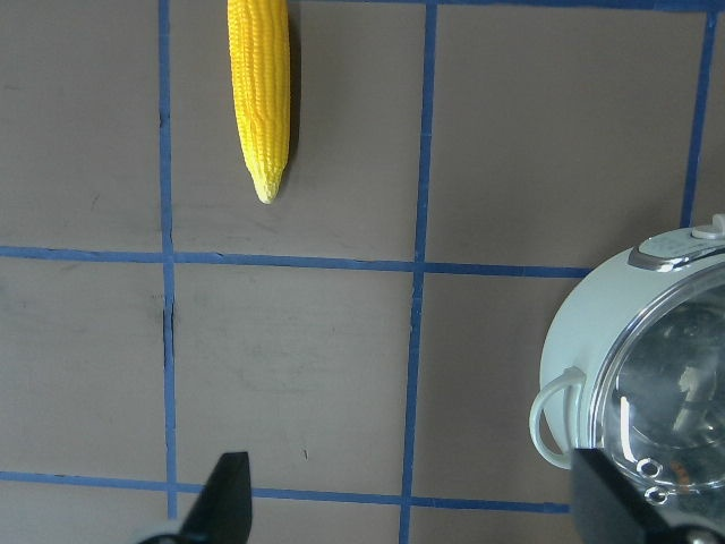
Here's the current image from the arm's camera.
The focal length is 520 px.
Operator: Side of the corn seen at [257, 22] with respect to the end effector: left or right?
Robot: left
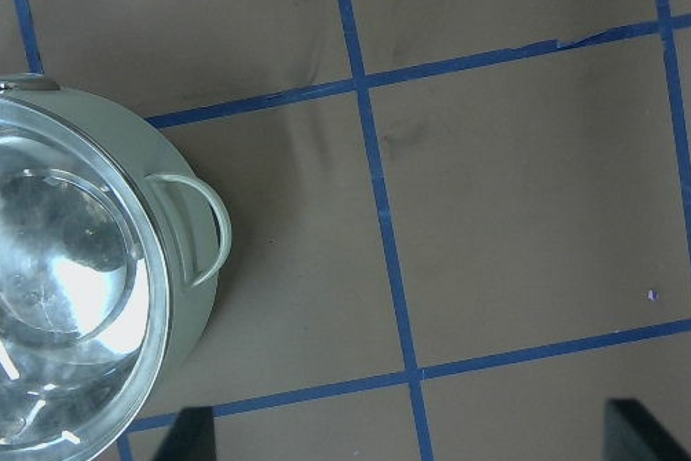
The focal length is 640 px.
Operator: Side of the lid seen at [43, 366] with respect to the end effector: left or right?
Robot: left
